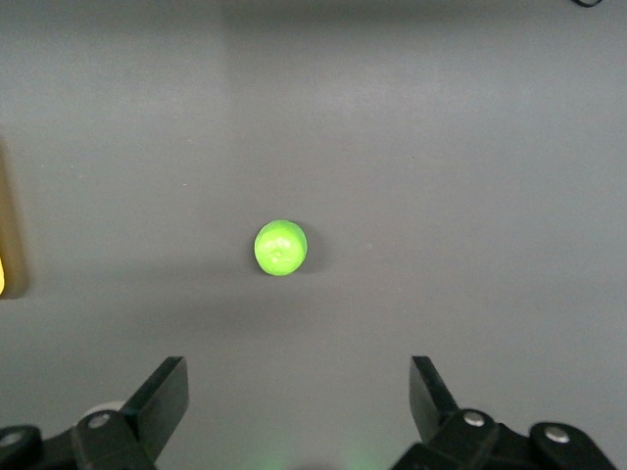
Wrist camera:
**For this image, is the camera closer to the point at (285, 274) or not, when compared with the point at (537, 452)? Write 1 for yes and 0 for no.**
0

**Estimate the distance between the camera and the point at (237, 328).**
Around 613 millimetres.

**Guess how far the point at (467, 322) is from the lens.**
Around 618 millimetres.

**At what distance from the camera does the point at (37, 65) appear?**
Around 518 millimetres.

**How much is the distance from the point at (467, 322) to the point at (326, 404)?**
Around 275 millimetres.

**Find the real distance, not the image one, between the point at (537, 452) and the point at (37, 65).**
Around 677 millimetres.

**The point at (326, 404) — depth?**
Around 648 millimetres.

**Are the camera and the point at (308, 402) less than 900 millimetres apart? Write 1 for yes and 0 for no.**
1

